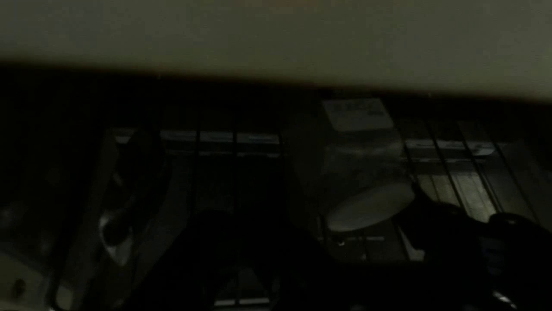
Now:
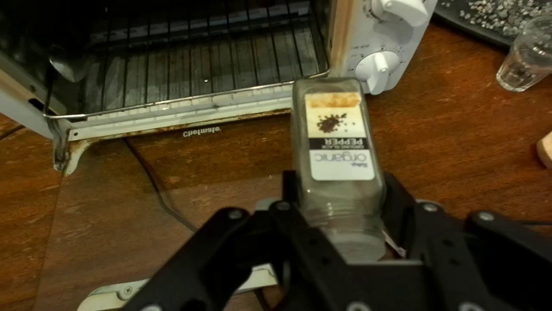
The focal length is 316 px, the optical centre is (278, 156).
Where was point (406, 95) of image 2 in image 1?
out of view
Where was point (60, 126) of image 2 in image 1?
out of view
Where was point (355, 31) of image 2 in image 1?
out of view
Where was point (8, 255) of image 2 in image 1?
out of view
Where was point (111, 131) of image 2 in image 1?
out of view
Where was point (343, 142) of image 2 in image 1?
moved
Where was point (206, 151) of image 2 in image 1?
out of view
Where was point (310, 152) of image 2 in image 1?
moved
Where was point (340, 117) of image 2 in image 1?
out of view
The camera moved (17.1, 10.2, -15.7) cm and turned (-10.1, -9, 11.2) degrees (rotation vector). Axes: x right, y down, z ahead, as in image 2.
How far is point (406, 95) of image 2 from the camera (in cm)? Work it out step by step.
In image 1: out of view, so can't triangulate
Estimated depth ≈ 35.8 cm
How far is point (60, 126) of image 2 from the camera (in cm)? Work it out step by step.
In image 1: out of view, so can't triangulate
Estimated depth ≈ 30.8 cm
